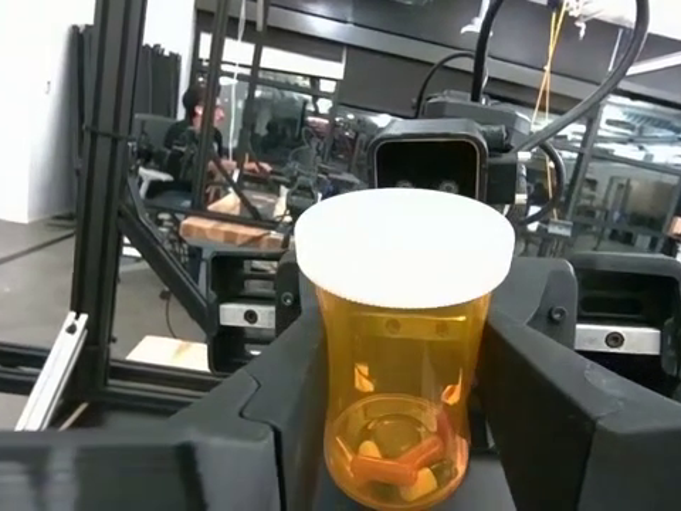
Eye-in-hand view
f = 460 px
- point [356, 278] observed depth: 0.082 m
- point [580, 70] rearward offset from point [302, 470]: 4.132 m
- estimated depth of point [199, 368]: 0.616 m
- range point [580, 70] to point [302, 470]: 5.052 m
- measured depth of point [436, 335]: 0.081 m
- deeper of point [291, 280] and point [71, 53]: Point [71, 53]
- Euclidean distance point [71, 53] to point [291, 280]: 4.325 m
